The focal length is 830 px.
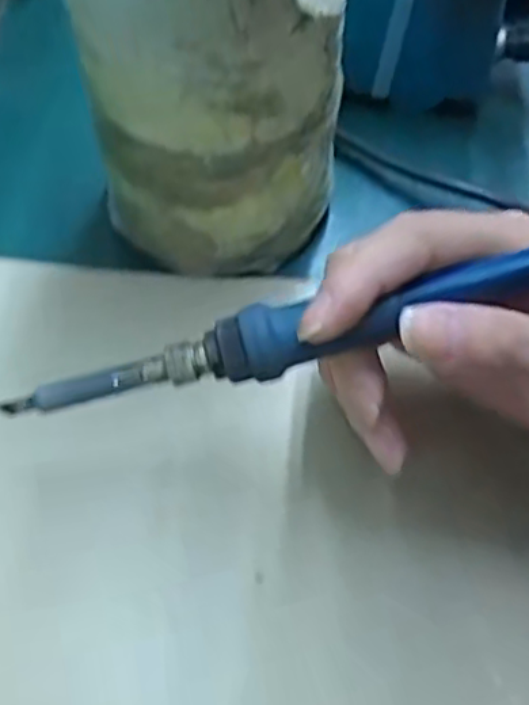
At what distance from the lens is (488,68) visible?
0.39 metres

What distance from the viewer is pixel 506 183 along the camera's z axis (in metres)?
0.39

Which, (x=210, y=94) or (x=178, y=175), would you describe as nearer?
(x=210, y=94)

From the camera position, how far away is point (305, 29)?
252 millimetres

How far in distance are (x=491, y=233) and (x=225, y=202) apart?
10.5cm

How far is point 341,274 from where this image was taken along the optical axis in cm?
22.6

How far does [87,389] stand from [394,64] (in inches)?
8.99

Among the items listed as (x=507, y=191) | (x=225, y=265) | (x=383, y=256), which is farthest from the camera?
(x=507, y=191)

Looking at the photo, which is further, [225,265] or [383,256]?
[225,265]

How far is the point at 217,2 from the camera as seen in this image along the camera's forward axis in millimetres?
226

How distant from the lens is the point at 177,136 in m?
0.28

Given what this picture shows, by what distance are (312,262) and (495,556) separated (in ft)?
0.48

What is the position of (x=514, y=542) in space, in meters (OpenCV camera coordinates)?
(0.086, 0.065, 0.290)

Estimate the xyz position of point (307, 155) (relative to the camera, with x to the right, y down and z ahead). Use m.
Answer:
(0.016, -0.073, 0.305)

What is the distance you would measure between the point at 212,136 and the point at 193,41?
40 mm

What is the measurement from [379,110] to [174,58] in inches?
7.11

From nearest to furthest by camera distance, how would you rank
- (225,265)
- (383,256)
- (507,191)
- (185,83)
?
(383,256) < (185,83) < (225,265) < (507,191)

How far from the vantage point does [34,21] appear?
410mm

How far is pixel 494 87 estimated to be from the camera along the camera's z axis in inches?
16.03

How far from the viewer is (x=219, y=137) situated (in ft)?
0.90

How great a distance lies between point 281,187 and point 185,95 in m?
0.06

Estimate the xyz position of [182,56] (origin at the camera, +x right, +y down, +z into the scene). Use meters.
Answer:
(-0.024, -0.088, 0.243)
